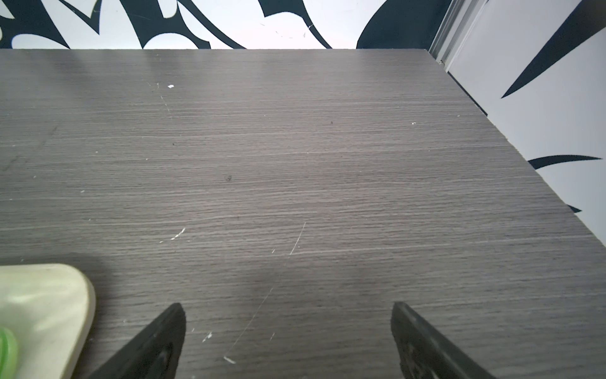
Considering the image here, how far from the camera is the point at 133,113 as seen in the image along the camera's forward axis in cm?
26.1

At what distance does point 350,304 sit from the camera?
0.470 feet

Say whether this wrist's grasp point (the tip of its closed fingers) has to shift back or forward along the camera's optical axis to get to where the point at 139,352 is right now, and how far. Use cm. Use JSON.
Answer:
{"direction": "back", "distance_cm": 2.9}

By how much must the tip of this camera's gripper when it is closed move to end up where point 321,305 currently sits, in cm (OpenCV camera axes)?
(1.7, 2.2, 4.8)

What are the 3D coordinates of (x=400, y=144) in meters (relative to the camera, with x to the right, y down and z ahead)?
(0.120, -0.048, 0.240)

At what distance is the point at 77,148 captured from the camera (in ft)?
0.73

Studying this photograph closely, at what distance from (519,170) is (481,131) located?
61mm

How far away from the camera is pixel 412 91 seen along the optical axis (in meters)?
0.31

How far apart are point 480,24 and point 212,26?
1.453 feet

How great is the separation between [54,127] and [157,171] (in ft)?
0.50

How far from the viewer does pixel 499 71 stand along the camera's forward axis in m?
0.32

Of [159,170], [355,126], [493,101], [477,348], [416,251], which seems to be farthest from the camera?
[493,101]

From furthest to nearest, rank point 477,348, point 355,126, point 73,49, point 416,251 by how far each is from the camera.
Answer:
point 73,49, point 355,126, point 416,251, point 477,348

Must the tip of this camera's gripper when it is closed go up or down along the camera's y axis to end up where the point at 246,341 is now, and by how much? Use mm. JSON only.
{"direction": "down", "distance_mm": 36}

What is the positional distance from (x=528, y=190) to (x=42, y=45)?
0.71m

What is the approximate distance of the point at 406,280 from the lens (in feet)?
0.50

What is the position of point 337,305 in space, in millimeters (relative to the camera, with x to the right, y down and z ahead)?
(29, 72, 143)

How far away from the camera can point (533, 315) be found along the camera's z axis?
14.2 cm

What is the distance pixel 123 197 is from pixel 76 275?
0.219 ft

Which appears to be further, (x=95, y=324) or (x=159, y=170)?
(x=159, y=170)

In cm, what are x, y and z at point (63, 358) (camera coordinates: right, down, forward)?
(-13.4, 9.1, 12.3)

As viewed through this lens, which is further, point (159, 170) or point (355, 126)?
point (355, 126)

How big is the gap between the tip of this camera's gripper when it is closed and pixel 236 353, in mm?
63

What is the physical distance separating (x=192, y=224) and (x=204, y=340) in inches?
3.16

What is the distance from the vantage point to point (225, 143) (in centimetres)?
23.2

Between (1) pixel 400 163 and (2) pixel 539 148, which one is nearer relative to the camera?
(1) pixel 400 163

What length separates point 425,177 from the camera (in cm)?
21.3
